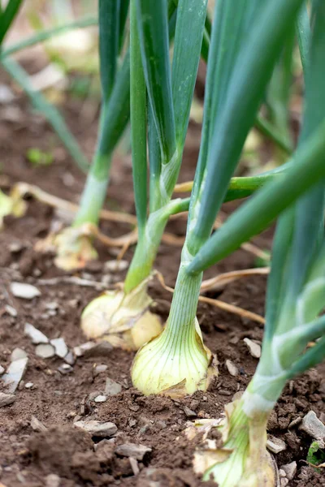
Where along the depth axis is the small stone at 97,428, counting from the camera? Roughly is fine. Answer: 26 inches.
